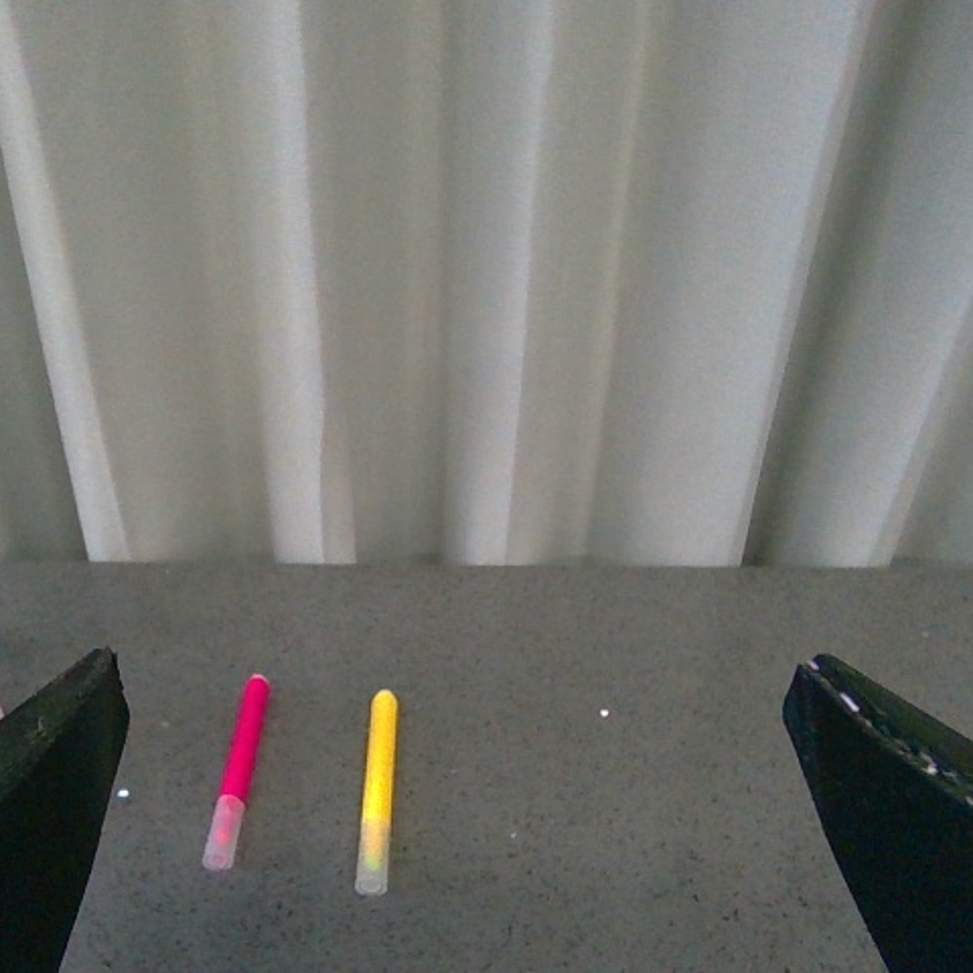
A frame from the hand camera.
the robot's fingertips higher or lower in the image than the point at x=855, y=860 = higher
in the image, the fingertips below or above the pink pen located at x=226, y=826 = above
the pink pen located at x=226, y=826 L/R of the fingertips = left
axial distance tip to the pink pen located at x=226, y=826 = 8.0 in
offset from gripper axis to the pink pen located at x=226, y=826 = left: 3.5 in; down: 11.5 in
